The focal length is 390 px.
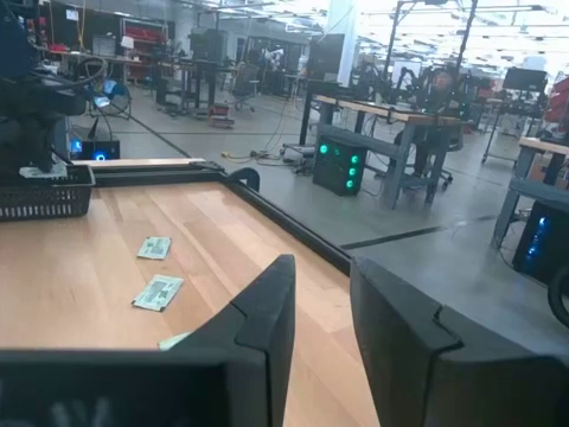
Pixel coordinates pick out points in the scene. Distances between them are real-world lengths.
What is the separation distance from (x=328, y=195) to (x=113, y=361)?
352.4 cm

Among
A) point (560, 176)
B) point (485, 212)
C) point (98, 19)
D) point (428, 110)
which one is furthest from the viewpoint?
point (98, 19)

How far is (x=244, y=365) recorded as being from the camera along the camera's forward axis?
0.044 metres

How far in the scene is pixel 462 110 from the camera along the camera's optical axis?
10.954 feet

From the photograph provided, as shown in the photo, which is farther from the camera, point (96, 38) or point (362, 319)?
point (96, 38)

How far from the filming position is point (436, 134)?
3.517 metres

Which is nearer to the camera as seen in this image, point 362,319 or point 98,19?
point 362,319

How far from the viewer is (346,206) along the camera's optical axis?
3.290 m

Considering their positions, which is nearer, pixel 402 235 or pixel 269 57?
pixel 402 235

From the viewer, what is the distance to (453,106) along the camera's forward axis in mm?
3342

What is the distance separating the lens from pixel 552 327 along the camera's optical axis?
2.001 meters

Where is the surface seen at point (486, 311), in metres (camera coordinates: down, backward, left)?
(0.526, -2.065, -1.088)

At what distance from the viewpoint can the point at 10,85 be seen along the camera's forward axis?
1.515ft

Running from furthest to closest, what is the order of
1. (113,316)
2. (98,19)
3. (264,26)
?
(264,26), (98,19), (113,316)

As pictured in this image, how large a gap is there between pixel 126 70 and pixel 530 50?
4.387m

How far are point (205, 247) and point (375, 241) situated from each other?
7.597 feet

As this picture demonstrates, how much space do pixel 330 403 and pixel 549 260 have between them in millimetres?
2811

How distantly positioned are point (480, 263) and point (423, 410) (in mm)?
2875

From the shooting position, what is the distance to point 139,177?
2.449ft

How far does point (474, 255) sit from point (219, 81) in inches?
140.80

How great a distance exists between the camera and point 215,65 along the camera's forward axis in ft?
14.964

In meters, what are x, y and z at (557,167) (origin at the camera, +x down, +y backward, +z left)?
(-0.327, -2.735, -1.956)

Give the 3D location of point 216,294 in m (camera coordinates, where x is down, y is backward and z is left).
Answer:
(0.092, -0.435, 0.077)
